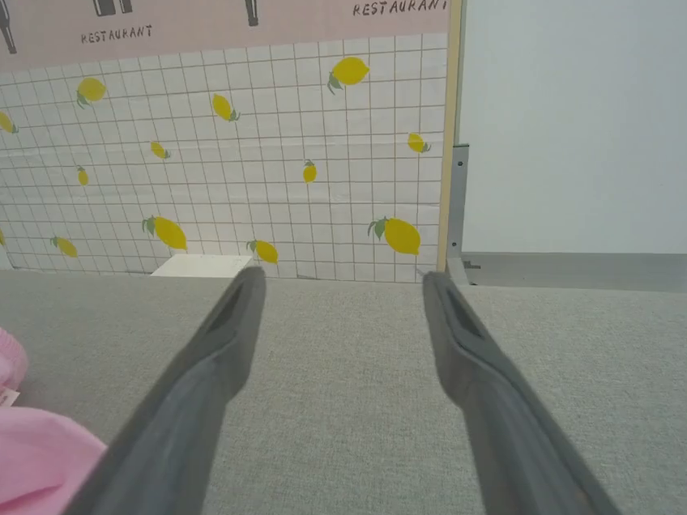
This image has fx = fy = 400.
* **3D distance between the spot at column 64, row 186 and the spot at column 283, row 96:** 645 millimetres.
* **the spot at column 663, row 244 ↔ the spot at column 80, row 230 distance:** 1502 millimetres.
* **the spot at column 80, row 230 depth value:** 1055 millimetres.
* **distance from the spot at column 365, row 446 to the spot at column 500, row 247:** 920 millimetres.
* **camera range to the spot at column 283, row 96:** 813 millimetres.
